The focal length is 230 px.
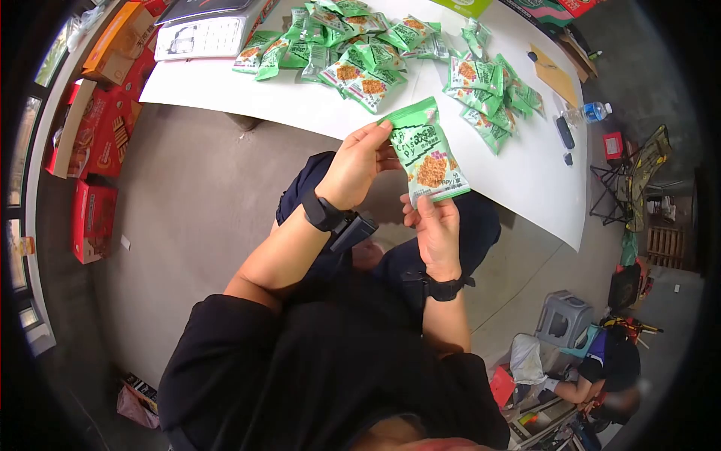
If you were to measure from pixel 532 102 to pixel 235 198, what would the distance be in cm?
109.2

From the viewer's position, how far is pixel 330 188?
27.4cm

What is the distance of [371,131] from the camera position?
0.273 m

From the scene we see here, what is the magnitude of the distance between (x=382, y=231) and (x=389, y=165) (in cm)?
55.9

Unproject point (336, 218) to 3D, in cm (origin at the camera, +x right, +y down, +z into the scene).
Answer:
(-2.9, -0.2, 29.0)

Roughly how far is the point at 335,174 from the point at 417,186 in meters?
0.106

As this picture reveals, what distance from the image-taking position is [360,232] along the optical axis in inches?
11.64

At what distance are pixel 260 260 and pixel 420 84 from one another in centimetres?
48.2

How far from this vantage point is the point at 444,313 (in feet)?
1.073

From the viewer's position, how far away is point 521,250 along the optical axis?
99.7cm

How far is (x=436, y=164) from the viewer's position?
0.886 ft

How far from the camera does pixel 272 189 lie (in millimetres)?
844

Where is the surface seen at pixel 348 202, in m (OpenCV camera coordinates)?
(-0.014, -0.022, 0.291)

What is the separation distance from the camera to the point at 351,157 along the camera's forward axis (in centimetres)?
26.3

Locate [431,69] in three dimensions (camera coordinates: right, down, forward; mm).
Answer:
(173, -360, 449)

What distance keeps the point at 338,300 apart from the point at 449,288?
18.1 centimetres

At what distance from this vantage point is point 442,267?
31.6 cm

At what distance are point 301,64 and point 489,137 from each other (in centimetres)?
46.2
